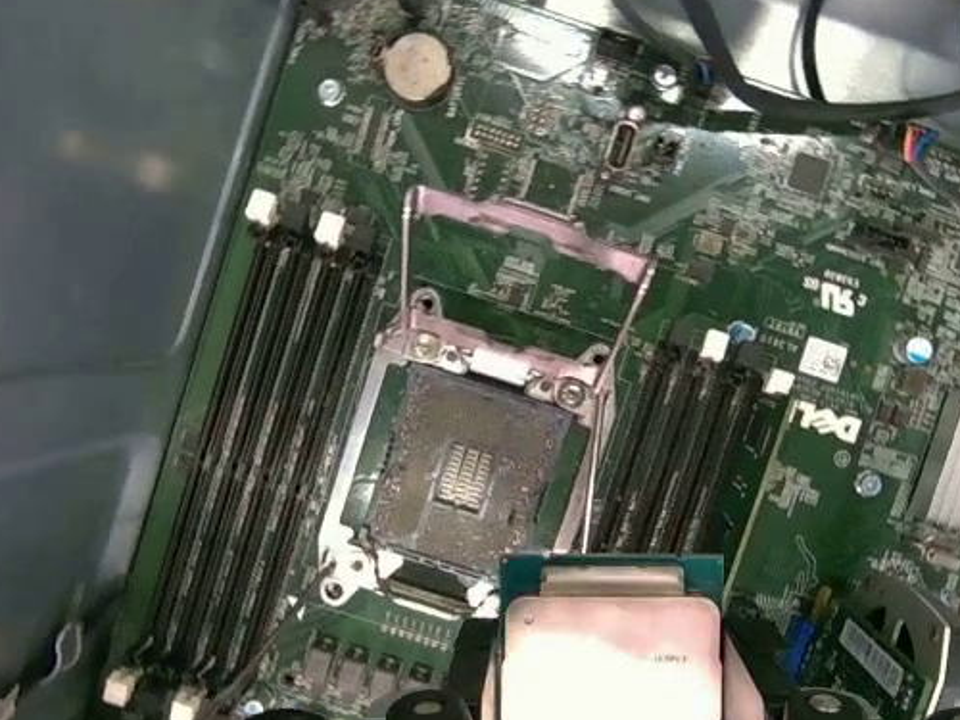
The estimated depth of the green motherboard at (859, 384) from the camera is 24 cm.
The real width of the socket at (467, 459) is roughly 5 cm.
